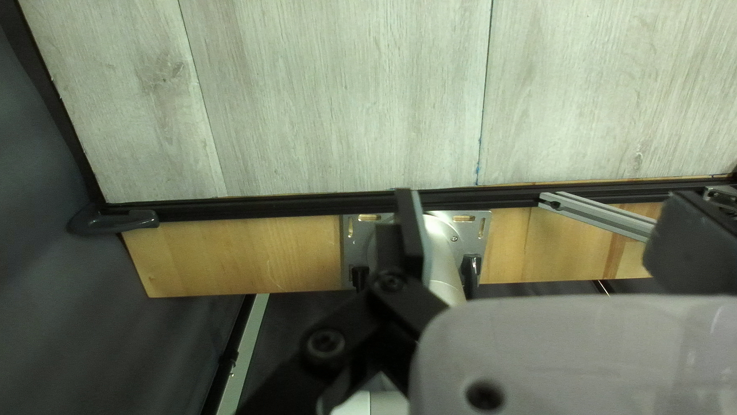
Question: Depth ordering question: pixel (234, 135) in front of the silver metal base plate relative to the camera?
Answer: yes

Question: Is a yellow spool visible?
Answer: no

